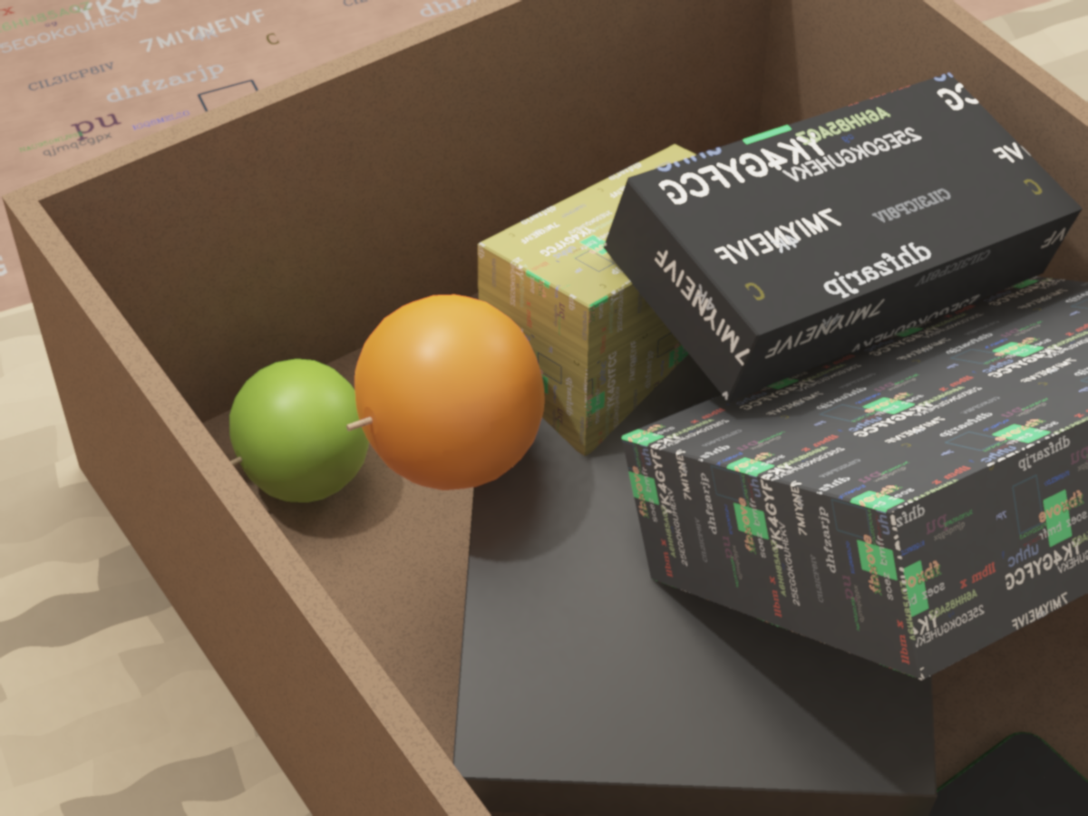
The surface at x=932, y=300 and the box at pixel x=836, y=231 are 2.2 inches apart.
As for the surface at x=493, y=226 and the surface at x=478, y=452, the farther away is the surface at x=493, y=226.
Looking at the box at pixel x=836, y=231 and the surface at x=19, y=112, the one further back is the surface at x=19, y=112.
The distance of the surface at x=493, y=226 from the surface at x=1001, y=773 is about 14.0 inches.
